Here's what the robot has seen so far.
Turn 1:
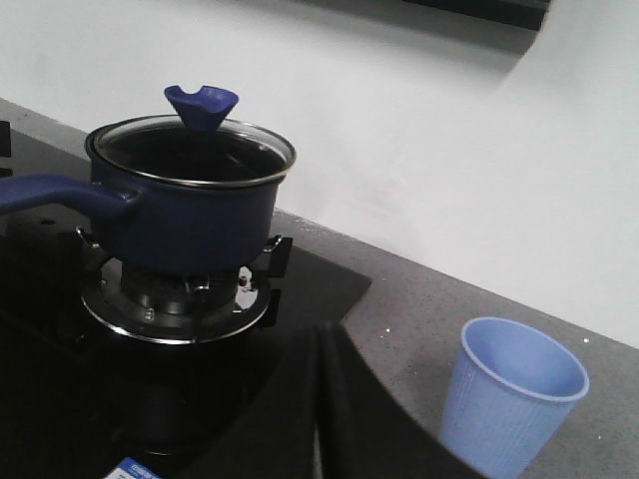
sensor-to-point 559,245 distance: 57.0cm
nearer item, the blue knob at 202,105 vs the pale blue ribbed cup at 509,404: The pale blue ribbed cup
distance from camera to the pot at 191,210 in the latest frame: 36.9cm
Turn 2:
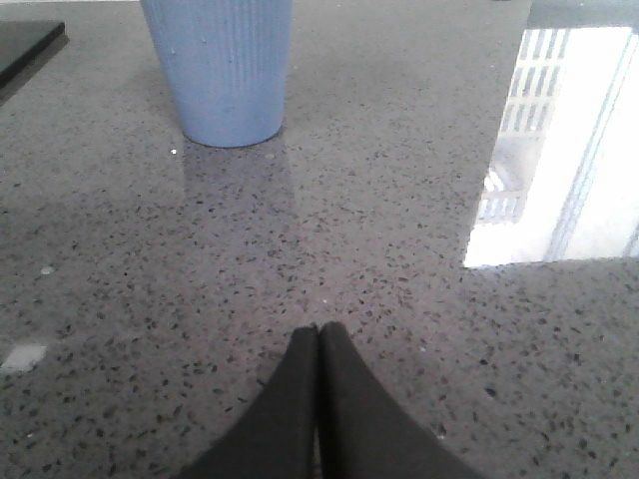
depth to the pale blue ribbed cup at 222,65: 23.3cm
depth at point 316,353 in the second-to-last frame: 9.4cm
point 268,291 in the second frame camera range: 17.6cm
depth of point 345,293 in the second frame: 17.6cm
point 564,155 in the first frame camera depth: 52.7cm
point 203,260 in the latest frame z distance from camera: 18.9cm
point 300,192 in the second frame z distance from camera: 22.9cm
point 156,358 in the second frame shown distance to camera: 15.2cm
